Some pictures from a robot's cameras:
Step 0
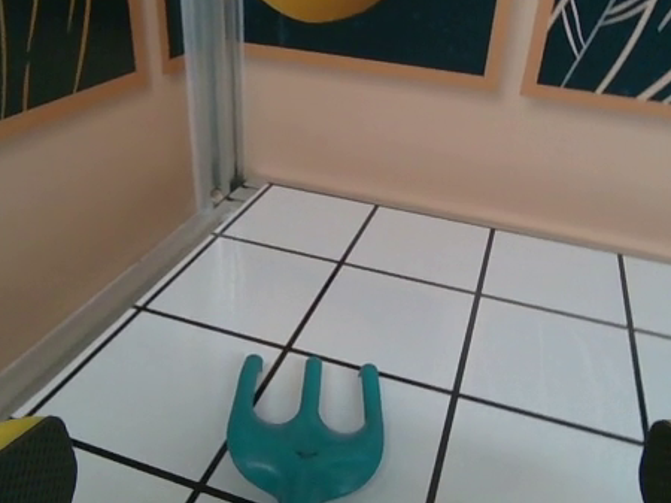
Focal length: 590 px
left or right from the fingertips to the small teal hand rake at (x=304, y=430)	Left
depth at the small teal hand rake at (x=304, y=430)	269 mm
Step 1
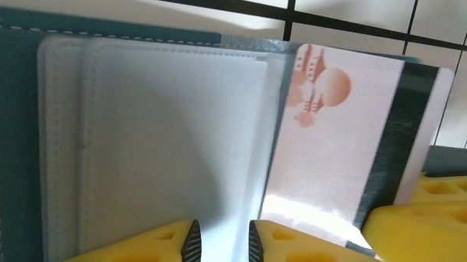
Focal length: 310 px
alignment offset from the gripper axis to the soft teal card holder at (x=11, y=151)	44 mm left, then 39 mm up
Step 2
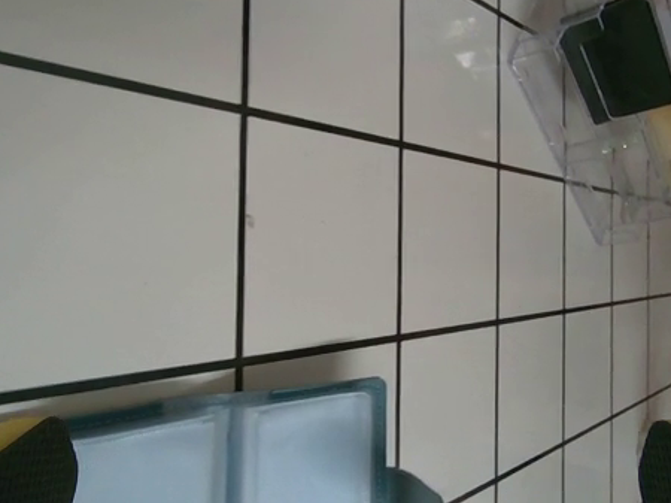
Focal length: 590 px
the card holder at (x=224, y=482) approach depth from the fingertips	80 mm
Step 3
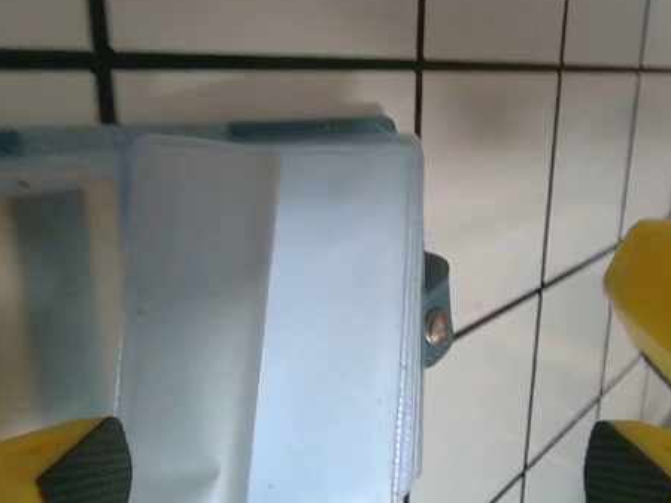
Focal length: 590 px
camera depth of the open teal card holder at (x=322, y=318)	136 mm
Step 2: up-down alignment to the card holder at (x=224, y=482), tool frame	102 mm down
